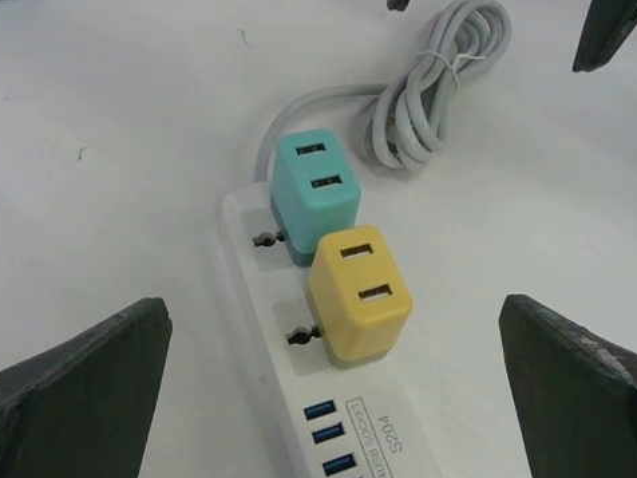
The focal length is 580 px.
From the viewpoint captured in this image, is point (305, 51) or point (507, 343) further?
point (305, 51)

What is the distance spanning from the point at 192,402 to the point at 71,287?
0.080 meters

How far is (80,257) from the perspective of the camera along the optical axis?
282mm

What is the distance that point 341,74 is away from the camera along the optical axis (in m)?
0.379

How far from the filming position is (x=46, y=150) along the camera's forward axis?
1.030ft

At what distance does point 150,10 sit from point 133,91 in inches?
3.07

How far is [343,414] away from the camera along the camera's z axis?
8.92 inches

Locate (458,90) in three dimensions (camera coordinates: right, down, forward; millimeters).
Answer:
(93, -98, 379)

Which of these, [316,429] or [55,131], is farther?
[55,131]

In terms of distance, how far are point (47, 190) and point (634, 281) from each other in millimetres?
321

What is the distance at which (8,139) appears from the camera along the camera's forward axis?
314 millimetres

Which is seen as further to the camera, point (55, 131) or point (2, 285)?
point (55, 131)

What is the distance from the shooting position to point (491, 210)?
332 mm

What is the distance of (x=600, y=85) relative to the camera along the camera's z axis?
0.410 meters

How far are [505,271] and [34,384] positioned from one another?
26.4cm

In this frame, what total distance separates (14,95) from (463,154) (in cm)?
26.4

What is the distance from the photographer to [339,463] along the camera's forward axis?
0.715 ft

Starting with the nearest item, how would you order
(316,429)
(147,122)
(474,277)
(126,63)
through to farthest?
(316,429), (474,277), (147,122), (126,63)

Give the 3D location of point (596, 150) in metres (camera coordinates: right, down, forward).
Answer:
(0.183, -0.058, 0.372)

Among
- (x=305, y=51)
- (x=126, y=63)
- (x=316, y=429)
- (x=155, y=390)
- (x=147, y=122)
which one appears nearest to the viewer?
(x=155, y=390)

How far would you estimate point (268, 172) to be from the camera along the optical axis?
0.324 metres

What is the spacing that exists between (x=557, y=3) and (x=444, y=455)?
380 millimetres

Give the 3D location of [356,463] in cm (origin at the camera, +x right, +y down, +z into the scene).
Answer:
(1.5, 8.5, 21.8)
